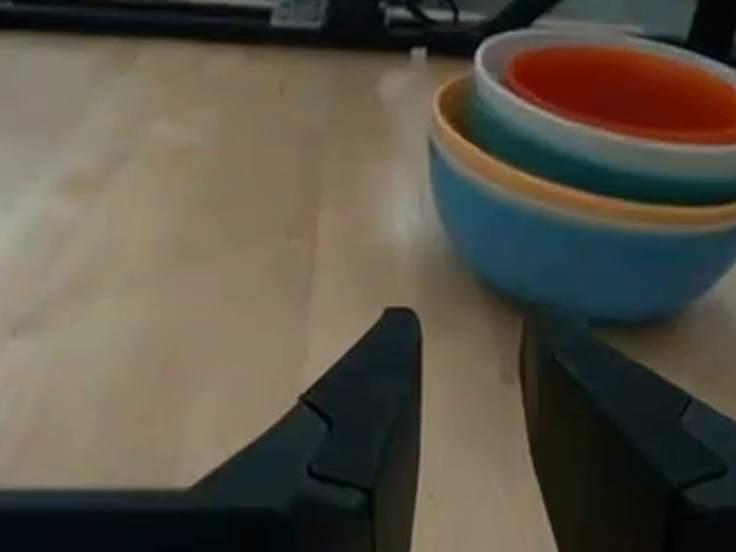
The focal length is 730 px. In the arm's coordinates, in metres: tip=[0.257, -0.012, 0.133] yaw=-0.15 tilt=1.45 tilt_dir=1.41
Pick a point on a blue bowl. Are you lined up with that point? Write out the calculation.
Blue bowl: at (588, 264)
Going straight down, the gripper lands: below the image
Gap right in the image ~ 0.075 m
Gap up in the image ~ 0.188 m
Image right, in the arm's axes = (cos(yaw), sin(yaw)) = (cos(-0.15), sin(-0.15)) = (0.989, -0.149)
Image up, in the arm's axes = (-sin(yaw), cos(yaw)) = (0.149, 0.989)
Move = gap right * image right + gap up * image up = 0.075 * (0.989, -0.149) + 0.188 * (0.149, 0.989) = (0.102, 0.175) m
New position = tip + move = (0.257, -0.012) + (0.102, 0.175) = (0.359, 0.163) m
Distance to move = sqrt(0.102**2 + 0.175**2) = 0.203 m
Lined up (within 0.02 m)? 0.203 >= 0.02, so no
